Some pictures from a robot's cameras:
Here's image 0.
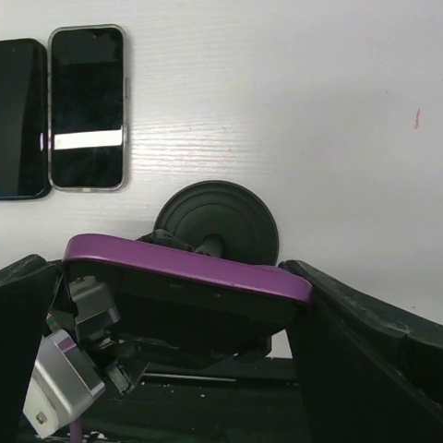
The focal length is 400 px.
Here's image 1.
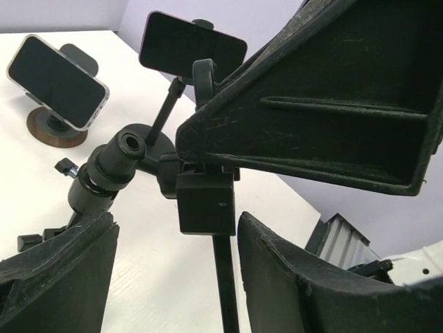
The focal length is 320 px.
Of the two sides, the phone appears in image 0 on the left.
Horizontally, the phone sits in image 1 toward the left.
